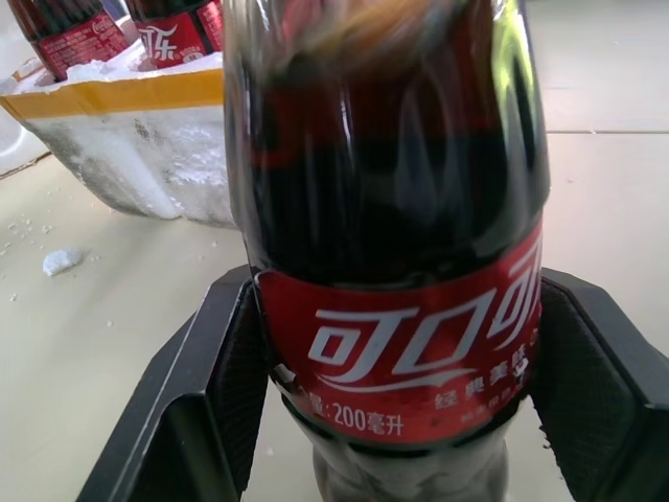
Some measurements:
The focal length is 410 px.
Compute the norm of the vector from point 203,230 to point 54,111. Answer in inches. 4.2in
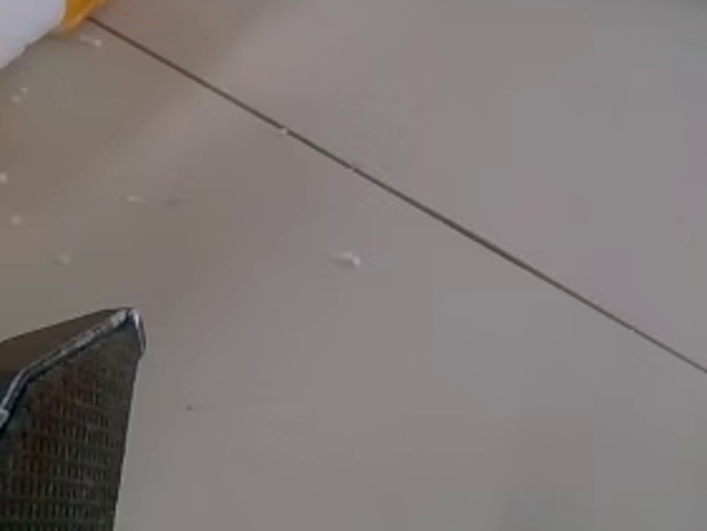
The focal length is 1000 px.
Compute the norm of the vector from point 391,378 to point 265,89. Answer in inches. 4.7in
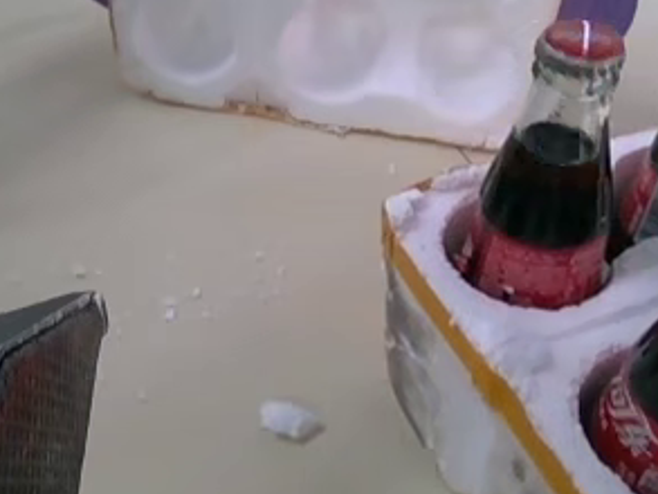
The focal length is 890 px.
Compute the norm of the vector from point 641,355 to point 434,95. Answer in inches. 11.2in
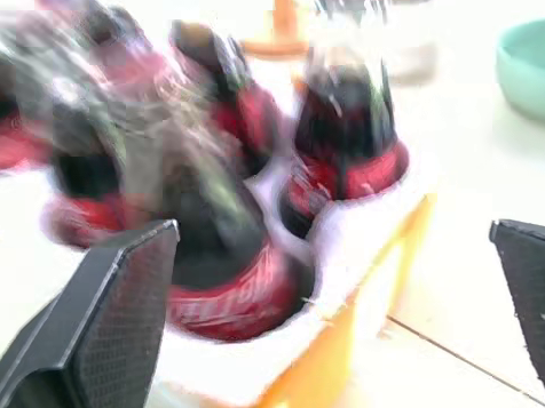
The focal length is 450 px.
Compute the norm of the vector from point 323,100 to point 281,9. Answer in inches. 15.2in
